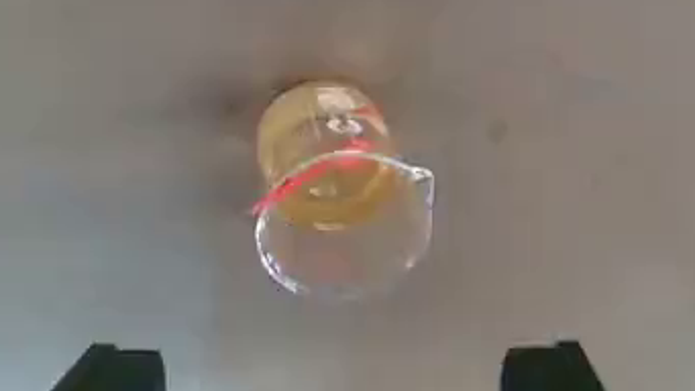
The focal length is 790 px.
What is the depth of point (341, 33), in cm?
40.9
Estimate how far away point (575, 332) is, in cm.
52.2
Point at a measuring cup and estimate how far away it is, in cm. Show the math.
Pixel: (345, 214)
Opposite edges: (338, 298), (349, 87)
Apparent size = sqrt((349 - 338)**2 + (298 - 87)**2) = 211 px
Actual size ~ 10.7 cm
Depth = focal length * actual size / apparent size = 790 * 10.7 / 211 = 40.1 cm
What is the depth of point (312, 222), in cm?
40.0
